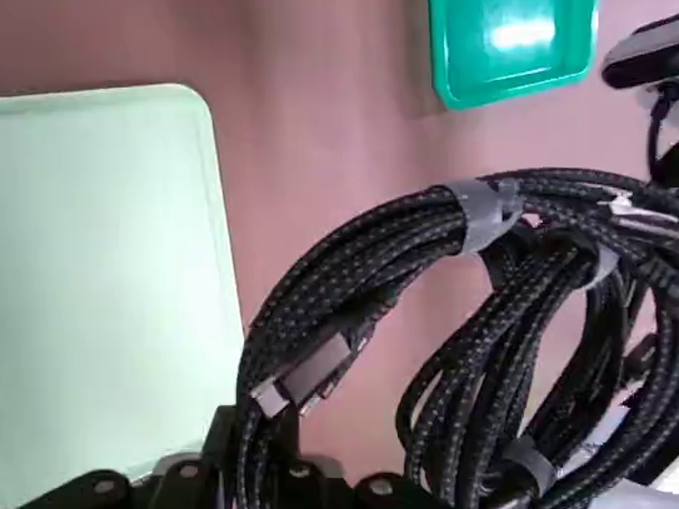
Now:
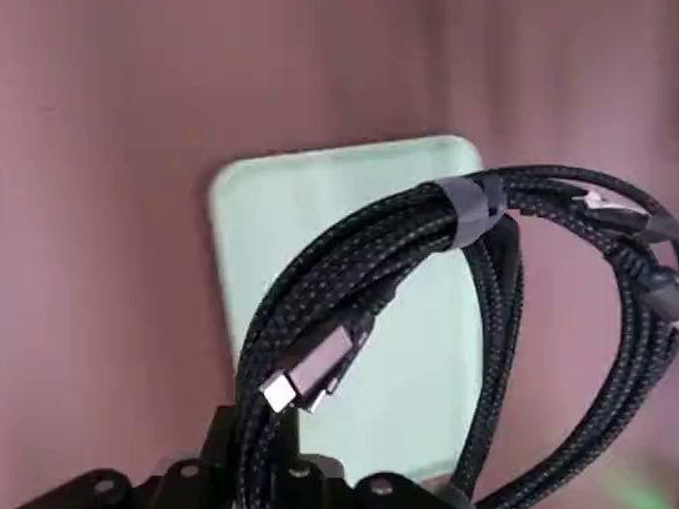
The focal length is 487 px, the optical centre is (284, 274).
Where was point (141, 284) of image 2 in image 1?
out of view
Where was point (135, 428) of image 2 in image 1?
out of view
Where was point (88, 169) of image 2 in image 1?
out of view
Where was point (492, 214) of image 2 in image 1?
moved
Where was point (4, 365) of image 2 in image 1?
out of view
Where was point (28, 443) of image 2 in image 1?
out of view
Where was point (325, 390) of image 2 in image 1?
moved
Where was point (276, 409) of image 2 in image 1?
moved
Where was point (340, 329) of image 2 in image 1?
moved
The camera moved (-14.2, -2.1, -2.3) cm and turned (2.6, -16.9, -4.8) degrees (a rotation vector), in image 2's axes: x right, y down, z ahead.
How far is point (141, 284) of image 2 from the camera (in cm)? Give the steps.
Match in image 1: out of view, so can't triangulate
Depth ~ 43.5 cm
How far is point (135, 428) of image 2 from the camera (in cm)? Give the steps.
Match in image 1: out of view, so can't triangulate
Depth ~ 46.4 cm
